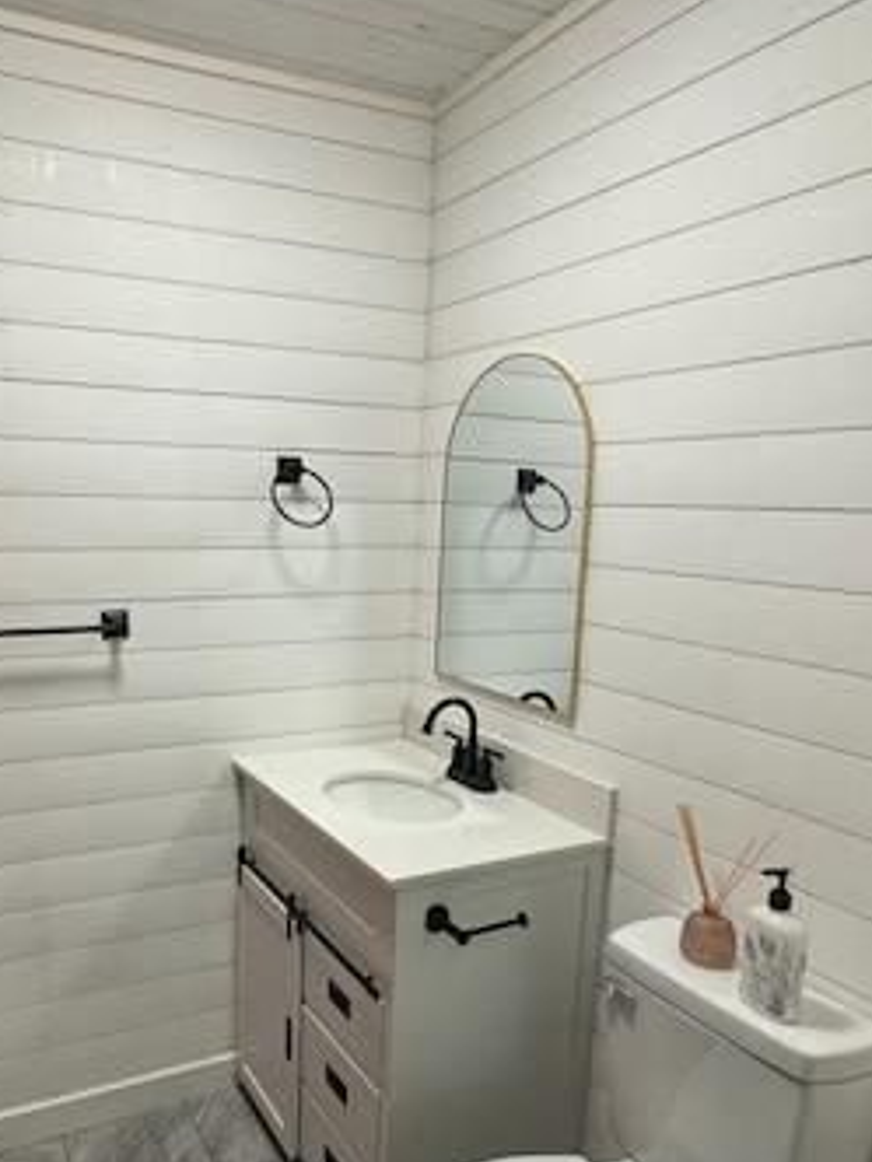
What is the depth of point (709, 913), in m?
1.446
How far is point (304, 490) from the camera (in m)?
2.188
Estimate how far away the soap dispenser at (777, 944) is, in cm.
129.7
